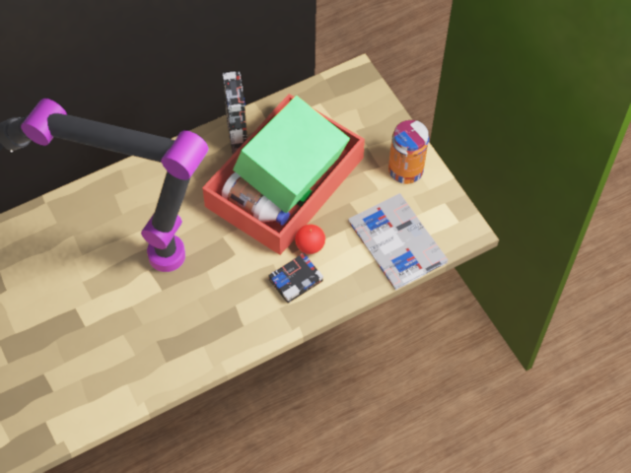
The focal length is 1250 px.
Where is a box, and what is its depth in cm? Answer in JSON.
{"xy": [296, 278], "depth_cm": 255.1}
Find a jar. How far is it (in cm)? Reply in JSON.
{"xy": [408, 152], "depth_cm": 258.7}
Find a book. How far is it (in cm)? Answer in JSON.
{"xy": [397, 240], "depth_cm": 261.2}
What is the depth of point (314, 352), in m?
3.516
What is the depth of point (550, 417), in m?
3.427
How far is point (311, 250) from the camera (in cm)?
257.1
